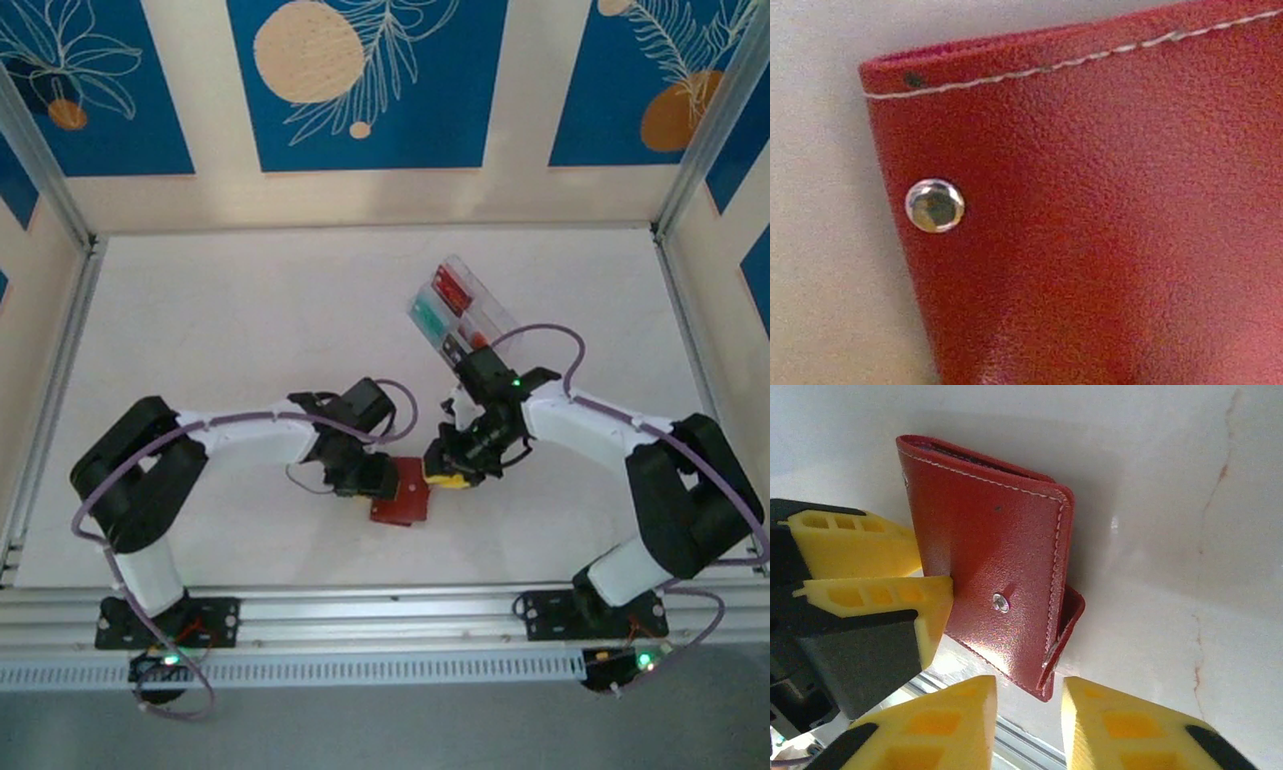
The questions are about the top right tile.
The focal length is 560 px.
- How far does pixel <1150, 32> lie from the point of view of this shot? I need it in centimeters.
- 6.6cm
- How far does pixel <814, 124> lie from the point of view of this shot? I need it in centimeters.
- 6.8cm
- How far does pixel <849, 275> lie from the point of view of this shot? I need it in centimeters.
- 7.6cm
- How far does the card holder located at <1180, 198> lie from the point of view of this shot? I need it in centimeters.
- 7.6cm
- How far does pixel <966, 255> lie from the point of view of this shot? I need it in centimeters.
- 6.9cm
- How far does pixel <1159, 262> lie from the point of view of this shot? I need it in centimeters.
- 7.8cm
